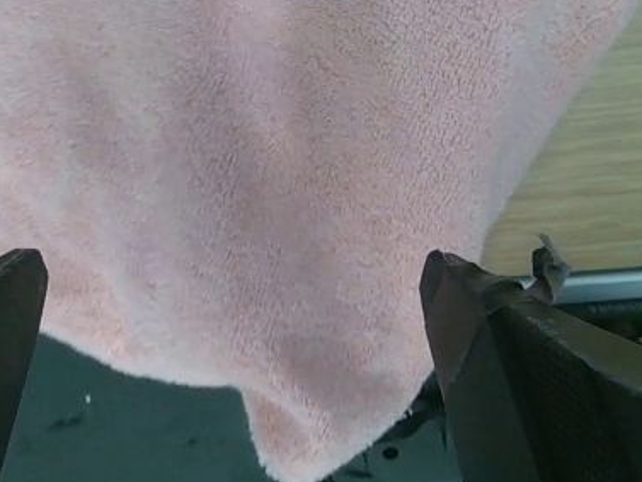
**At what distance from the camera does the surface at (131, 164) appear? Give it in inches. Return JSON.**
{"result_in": 8.4}

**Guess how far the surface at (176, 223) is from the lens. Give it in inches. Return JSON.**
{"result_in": 8.5}

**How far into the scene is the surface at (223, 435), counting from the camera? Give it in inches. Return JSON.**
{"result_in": 10.8}

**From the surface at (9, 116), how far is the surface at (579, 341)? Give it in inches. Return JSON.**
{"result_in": 7.4}

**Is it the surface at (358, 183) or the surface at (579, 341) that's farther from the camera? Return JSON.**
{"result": "surface at (358, 183)"}

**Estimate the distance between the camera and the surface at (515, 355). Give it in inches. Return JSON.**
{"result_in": 4.1}

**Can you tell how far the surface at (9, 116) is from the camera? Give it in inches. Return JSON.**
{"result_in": 8.2}

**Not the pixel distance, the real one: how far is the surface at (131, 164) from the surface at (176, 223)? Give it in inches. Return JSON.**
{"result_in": 1.0}

